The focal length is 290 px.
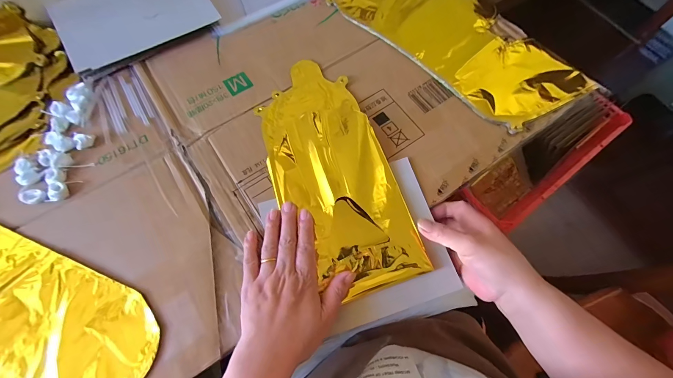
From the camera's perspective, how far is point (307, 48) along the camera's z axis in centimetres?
42.9

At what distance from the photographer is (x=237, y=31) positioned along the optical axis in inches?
17.63

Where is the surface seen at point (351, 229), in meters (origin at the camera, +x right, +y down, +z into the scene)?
(0.017, 0.047, 0.333)

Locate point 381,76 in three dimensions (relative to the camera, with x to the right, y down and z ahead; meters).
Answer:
(0.064, -0.160, 0.411)

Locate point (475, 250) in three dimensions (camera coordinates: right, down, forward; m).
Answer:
(0.135, 0.060, 0.279)

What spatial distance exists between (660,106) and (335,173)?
1789 millimetres

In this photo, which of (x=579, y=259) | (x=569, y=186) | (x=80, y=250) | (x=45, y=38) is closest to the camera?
(x=80, y=250)

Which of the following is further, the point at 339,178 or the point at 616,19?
the point at 616,19

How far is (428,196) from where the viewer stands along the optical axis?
0.35 metres

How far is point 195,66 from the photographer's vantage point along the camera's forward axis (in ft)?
1.40

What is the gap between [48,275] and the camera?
0.31m

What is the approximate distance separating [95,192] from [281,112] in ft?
0.82

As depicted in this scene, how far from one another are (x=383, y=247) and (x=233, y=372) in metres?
0.19

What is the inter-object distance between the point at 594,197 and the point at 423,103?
1484 mm

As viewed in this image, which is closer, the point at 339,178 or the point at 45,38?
the point at 339,178

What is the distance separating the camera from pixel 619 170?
132.4 cm

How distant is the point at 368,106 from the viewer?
15.53 inches

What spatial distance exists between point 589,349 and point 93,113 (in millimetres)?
622

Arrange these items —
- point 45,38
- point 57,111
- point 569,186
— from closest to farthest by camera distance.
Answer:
point 57,111 → point 45,38 → point 569,186

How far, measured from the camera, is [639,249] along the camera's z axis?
1.30 meters

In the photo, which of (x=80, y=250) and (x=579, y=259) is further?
(x=579, y=259)

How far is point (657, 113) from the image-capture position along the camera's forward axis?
1316 millimetres

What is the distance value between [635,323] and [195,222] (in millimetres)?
944
